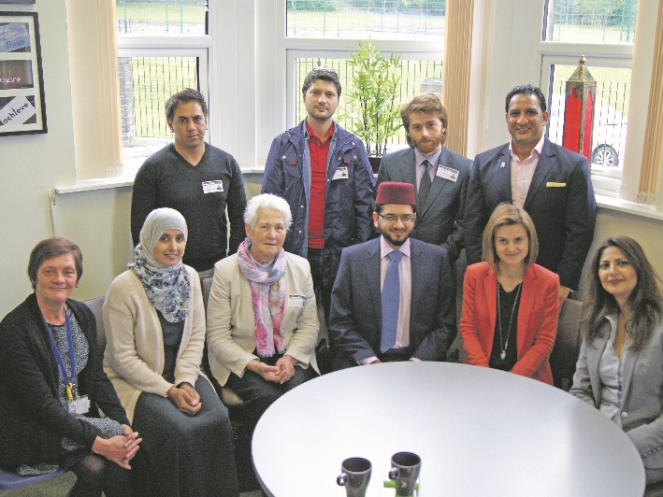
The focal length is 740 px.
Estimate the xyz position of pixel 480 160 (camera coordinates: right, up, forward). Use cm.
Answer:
(77, 46, 385)

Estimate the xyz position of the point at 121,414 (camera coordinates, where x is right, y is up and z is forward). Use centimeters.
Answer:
(-85, -67, 303)

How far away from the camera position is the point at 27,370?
8.98 feet

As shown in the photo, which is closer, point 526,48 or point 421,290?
point 421,290

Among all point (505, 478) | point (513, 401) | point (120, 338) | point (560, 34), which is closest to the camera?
point (505, 478)

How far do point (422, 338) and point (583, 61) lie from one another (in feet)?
5.87

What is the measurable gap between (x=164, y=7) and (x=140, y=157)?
35.9 inches

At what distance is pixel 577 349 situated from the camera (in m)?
3.23

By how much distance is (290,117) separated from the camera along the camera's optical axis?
487 cm

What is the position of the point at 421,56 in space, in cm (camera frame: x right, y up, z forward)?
(57, 122, 472)

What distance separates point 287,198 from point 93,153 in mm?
1096

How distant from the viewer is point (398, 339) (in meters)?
3.47

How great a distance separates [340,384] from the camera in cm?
274

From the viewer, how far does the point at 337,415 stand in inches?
97.8

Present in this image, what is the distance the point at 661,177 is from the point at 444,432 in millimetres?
1869

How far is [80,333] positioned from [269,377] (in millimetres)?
845

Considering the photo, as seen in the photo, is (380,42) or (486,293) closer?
(486,293)

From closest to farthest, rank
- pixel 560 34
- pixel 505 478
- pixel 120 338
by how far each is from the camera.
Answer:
pixel 505 478
pixel 120 338
pixel 560 34

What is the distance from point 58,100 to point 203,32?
1121 millimetres

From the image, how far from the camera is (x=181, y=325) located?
333 centimetres

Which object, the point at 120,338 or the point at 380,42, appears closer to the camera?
the point at 120,338

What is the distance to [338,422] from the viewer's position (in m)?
2.43

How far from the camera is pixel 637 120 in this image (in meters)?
3.74
